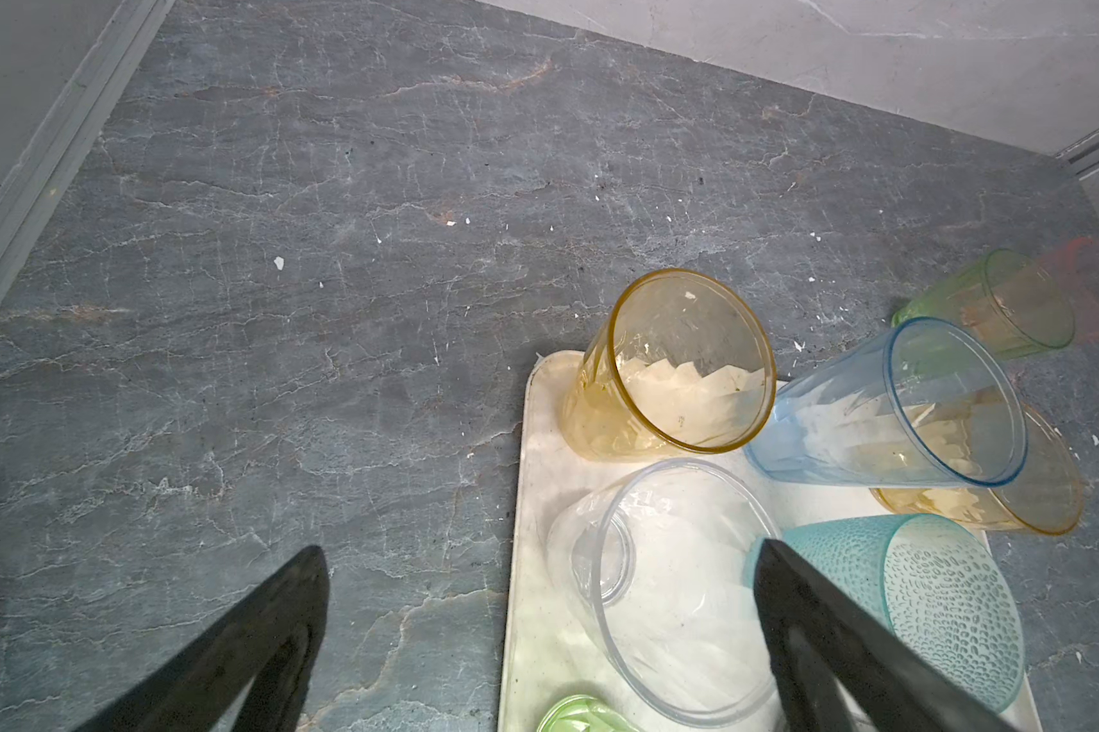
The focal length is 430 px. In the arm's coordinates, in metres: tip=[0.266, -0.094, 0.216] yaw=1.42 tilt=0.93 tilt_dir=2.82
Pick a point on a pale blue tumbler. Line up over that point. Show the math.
Pale blue tumbler: at (884, 393)
Going straight down, the gripper lands at: (474, 558)
Error right in the picture ≈ 0.191 m
Error up in the picture ≈ 0.069 m
Picture right, in the arm's axes = (cos(yaw), sin(yaw)) = (cos(1.42), sin(1.42)) = (0.150, 0.989)
Picture up, in the arm's axes = (-sin(yaw), cos(yaw)) = (-0.989, 0.150)
Move = error right × picture right + error up × picture up = 0.191 × (0.150, 0.989) + 0.069 × (-0.989, 0.150) = (-0.040, 0.199) m
Goal = tip + move = (0.266, -0.094) + (-0.040, 0.199) = (0.226, 0.105) m
Distance to move = √((-0.040)² + 0.199²) = 0.203 m
Already lined up (within 0.02 m)? 0.203 ≥ 0.02, so no
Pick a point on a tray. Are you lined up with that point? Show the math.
Tray: at (554, 663)
Going straight down, the gripper lands at: (474, 558)
Error right in the picture ≈ 0.053 m
Error up in the picture ≈ -0.055 m
Picture right, in the arm's axes = (cos(yaw), sin(yaw)) = (cos(1.42), sin(1.42)) = (0.150, 0.989)
Picture up, in the arm's axes = (-sin(yaw), cos(yaw)) = (-0.989, 0.150)
Move = error right × picture right + error up × picture up = 0.053 × (0.150, 0.989) + (-0.055) × (-0.989, 0.150) = (0.062, 0.044) m
Goal = tip + move = (0.266, -0.094) + (0.062, 0.044) = (0.328, -0.050) m
Distance to move = √(0.062² + 0.044²) = 0.076 m
Lined up (within 0.02 m)? 0.076 ≥ 0.02, so no
